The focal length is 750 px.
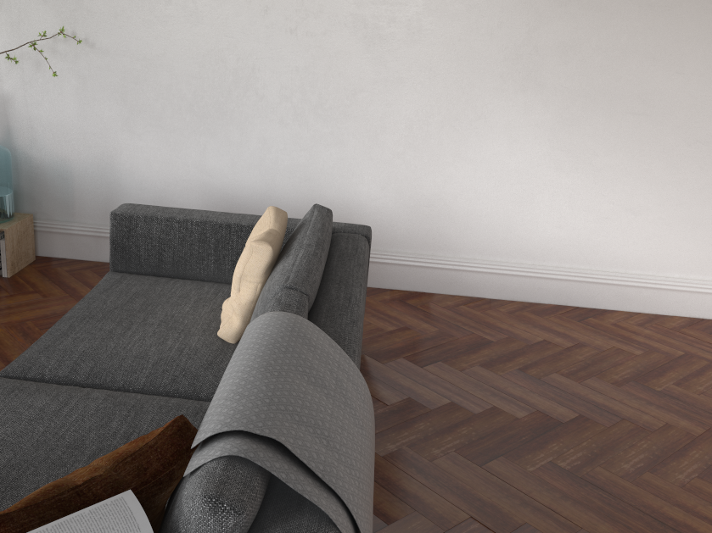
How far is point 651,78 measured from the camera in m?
4.27

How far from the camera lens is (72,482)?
1447mm

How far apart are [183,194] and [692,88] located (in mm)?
3015

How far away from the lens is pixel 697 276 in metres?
4.63

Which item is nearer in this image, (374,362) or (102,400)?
(102,400)

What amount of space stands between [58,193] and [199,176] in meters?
0.90

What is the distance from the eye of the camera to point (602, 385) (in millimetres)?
3676

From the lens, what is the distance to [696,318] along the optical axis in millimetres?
4673

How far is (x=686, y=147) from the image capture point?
4.39m

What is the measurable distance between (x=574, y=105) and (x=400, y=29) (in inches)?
42.7

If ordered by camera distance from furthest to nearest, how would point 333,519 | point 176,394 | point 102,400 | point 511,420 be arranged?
point 511,420, point 176,394, point 102,400, point 333,519

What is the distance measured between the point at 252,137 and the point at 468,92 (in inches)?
50.7

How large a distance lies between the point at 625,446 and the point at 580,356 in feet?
2.85

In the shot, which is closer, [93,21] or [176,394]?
[176,394]

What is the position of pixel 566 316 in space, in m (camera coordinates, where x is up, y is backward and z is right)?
(-0.30, -4.51, 1.25)

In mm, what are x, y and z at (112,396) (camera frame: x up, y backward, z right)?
(-422, -2423, -791)

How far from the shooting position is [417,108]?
14.4 ft

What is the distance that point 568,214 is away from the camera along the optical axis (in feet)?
14.9

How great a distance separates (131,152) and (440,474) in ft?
9.17

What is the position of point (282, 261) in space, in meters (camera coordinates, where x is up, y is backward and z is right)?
(0.02, -2.77, -0.27)

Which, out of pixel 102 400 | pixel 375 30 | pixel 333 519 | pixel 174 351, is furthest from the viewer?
pixel 375 30

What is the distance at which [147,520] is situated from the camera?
4.44 ft
